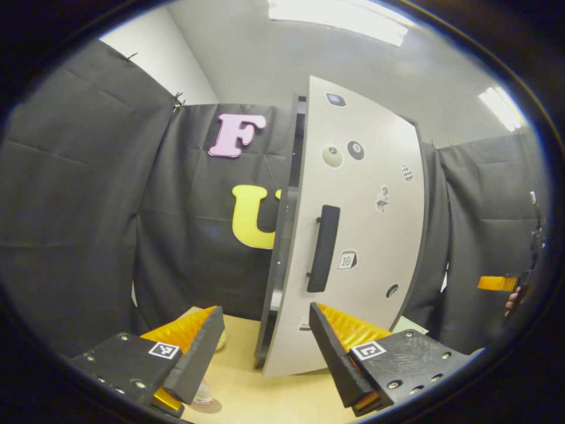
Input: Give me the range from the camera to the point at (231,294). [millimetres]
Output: 824 mm.
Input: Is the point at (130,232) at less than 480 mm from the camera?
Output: No.
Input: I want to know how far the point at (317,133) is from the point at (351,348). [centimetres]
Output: 41.2 cm.
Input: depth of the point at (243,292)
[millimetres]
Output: 827 mm.
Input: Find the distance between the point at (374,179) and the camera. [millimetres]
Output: 391 mm.
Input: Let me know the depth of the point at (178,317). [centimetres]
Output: 77.0 cm.
